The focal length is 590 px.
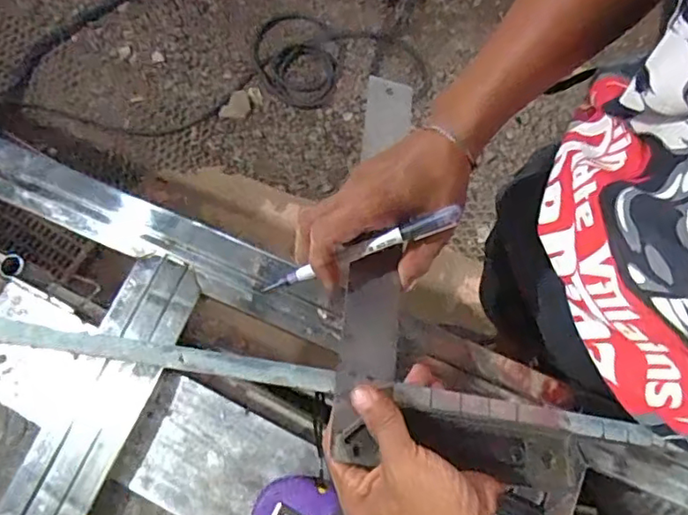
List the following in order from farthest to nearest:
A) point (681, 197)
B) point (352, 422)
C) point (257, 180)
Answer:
point (257, 180) → point (352, 422) → point (681, 197)

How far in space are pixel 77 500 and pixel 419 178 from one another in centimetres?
42.5

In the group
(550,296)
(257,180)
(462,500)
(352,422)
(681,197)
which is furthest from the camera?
(257,180)

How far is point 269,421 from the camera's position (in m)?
0.569

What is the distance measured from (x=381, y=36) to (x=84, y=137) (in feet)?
2.674

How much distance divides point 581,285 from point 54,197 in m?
0.501

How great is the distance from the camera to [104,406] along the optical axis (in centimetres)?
56.3

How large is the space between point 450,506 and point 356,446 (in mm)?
74

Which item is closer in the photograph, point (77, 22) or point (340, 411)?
point (340, 411)

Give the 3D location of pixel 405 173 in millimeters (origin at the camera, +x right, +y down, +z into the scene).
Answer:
(44, -61, 420)

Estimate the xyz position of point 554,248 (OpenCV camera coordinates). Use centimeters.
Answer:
(15.5, -0.7, 42.7)

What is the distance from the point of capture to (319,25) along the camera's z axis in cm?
158.5

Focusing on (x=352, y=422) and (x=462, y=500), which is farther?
(x=352, y=422)

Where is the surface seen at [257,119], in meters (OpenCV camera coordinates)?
(-0.223, -0.356, 1.517)

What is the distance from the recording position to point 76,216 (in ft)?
1.961

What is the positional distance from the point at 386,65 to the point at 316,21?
23.2 cm

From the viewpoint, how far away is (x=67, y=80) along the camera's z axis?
5.123 ft

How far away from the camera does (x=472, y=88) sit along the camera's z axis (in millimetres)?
420

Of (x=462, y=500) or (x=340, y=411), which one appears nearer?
(x=462, y=500)

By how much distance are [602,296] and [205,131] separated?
1.301 m

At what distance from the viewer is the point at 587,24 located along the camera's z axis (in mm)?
392

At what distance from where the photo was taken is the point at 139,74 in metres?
1.562

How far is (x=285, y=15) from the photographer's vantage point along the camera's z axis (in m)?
1.596
